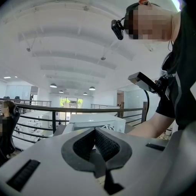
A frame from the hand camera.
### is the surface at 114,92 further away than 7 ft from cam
Yes.

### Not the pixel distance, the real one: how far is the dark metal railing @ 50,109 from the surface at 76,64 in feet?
~12.6 ft.

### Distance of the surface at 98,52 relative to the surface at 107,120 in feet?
~11.3 ft.

